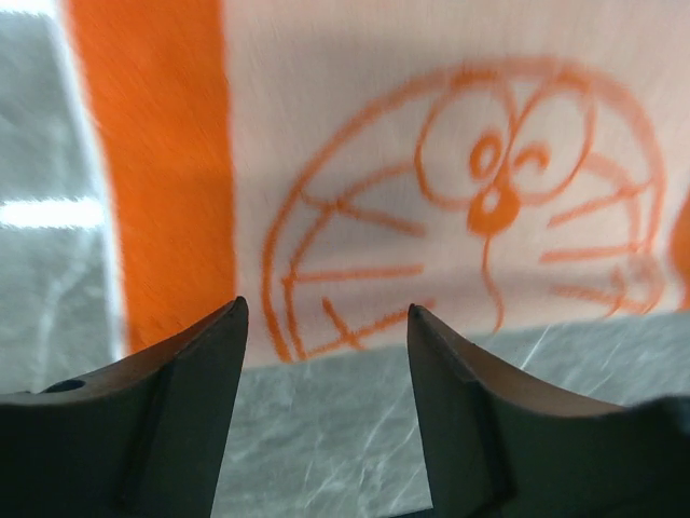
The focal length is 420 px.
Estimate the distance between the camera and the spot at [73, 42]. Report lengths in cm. 15.4 cm
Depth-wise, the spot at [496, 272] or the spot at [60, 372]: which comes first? the spot at [60, 372]
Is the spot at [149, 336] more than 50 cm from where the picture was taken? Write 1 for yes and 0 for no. 0
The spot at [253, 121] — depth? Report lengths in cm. 18.2 cm
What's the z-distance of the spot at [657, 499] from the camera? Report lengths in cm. 3.5 cm
